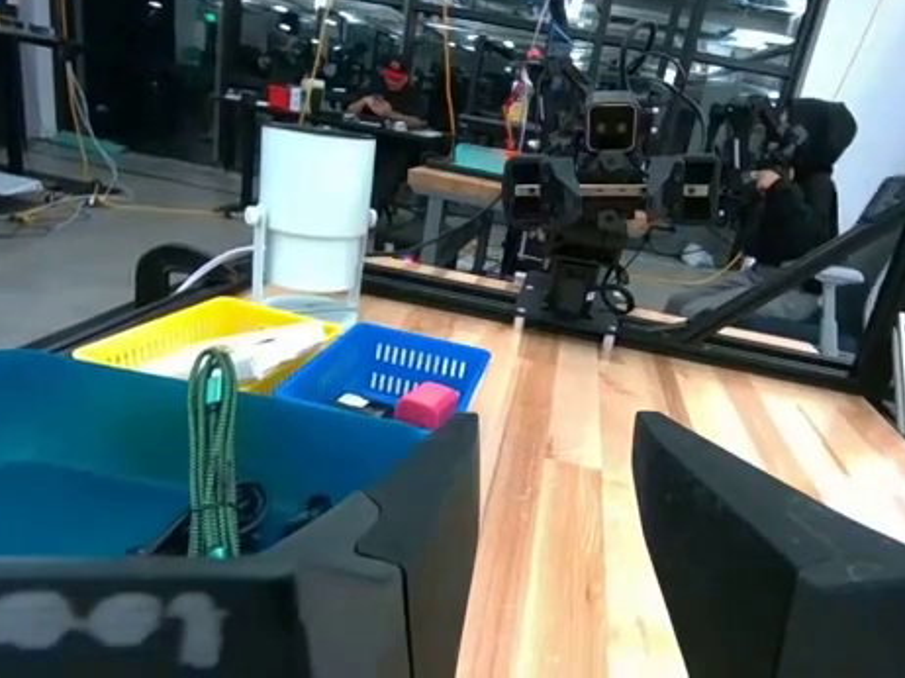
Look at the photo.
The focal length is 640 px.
Q: how far till the fingertips are even with the blue tray at (34, 443)
A: roughly 8.9 in
Q: For alignment with the blue tray at (34, 443), how should the TCP move across and up or down in its own frame?
A: left 11.3 in / down 5.2 in
